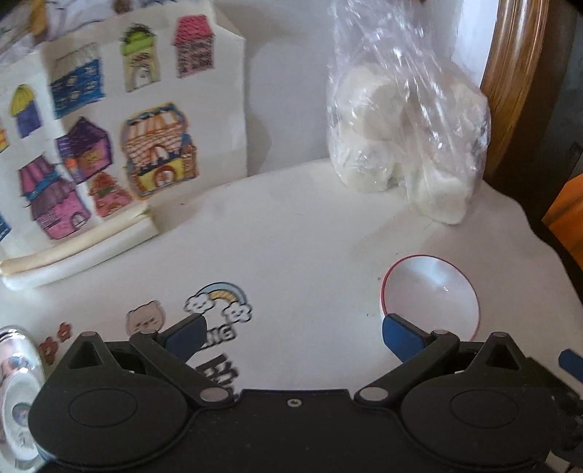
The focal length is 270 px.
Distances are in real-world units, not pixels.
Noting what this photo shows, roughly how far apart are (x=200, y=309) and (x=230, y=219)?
103mm

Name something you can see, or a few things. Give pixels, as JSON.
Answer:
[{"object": "shiny steel bowl", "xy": [16, 393]}]

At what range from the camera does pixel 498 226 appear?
28.4 centimetres

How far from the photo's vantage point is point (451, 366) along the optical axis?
0.261 ft

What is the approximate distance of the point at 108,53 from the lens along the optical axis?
5.75 inches

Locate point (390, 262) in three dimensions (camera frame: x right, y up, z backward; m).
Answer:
(0.092, -0.012, -0.252)

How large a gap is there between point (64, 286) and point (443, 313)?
1.257 ft

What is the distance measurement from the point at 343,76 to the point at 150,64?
18.6cm

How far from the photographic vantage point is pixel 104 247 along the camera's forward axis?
9.18 inches

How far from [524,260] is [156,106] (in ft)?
1.475

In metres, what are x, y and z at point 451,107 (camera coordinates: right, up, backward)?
(0.136, 0.124, -0.184)

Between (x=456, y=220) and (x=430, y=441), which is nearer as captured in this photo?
(x=430, y=441)

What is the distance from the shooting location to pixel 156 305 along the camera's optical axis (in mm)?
217

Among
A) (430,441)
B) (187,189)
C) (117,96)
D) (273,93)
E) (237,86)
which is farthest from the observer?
(187,189)

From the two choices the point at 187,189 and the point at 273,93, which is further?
the point at 187,189

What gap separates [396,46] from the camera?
174mm

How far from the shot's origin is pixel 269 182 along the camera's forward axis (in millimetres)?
310

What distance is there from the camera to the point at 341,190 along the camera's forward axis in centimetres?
30.9
